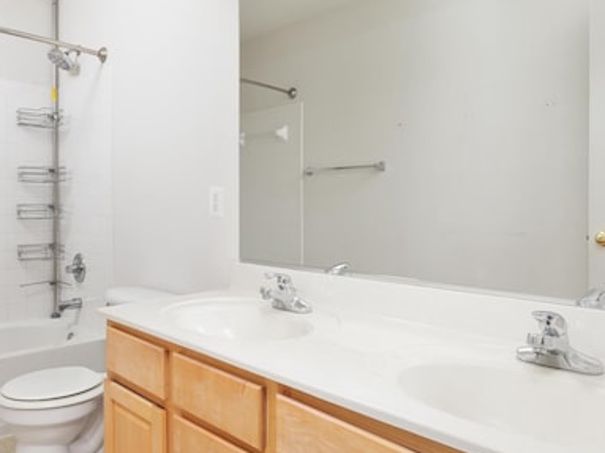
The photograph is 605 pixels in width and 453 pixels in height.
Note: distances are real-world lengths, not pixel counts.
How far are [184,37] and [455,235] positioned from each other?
57.3 inches

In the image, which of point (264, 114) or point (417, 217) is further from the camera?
point (264, 114)

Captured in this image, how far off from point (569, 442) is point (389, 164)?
84 centimetres

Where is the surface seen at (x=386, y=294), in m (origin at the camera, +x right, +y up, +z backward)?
(0.23, -0.19, -1.43)

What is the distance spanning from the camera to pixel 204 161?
2.03 meters

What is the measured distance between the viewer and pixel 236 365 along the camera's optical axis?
1.06 meters

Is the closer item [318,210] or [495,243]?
[495,243]

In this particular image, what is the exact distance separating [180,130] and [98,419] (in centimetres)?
130

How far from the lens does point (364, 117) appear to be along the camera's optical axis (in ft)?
5.18

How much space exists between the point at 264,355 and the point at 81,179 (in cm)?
220

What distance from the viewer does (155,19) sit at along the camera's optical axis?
7.32 feet

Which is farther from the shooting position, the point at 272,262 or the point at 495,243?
the point at 272,262

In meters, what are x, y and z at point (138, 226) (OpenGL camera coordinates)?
(-0.84, 0.00, -2.44)

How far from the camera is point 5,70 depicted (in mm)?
2768

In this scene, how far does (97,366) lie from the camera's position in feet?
8.42

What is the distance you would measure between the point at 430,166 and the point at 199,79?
1.10 m

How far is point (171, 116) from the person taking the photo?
2190 mm

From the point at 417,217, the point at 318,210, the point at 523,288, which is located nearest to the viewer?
the point at 523,288

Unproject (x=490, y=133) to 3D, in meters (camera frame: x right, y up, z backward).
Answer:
(0.47, 0.24, -1.30)

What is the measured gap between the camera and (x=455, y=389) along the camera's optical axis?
1.02 meters

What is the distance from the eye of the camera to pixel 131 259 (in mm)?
2500

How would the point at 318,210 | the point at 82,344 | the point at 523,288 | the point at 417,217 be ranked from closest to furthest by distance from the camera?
the point at 523,288 < the point at 417,217 < the point at 318,210 < the point at 82,344

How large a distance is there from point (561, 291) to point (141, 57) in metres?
2.06
